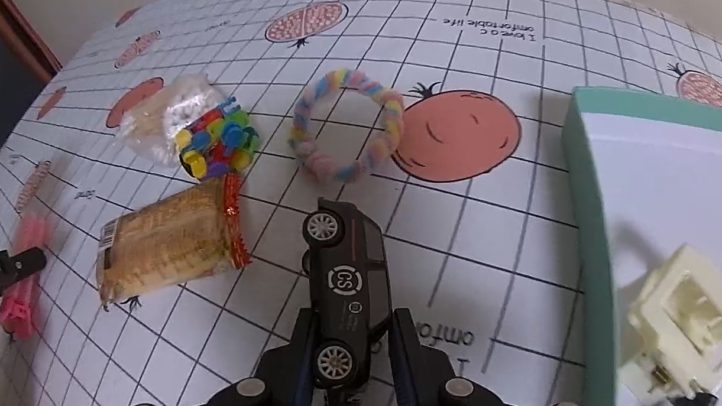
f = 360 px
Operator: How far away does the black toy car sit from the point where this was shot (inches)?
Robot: 4.6 inches.
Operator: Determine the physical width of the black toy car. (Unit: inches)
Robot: 1.0 inches.
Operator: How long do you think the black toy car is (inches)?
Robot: 2.7 inches.
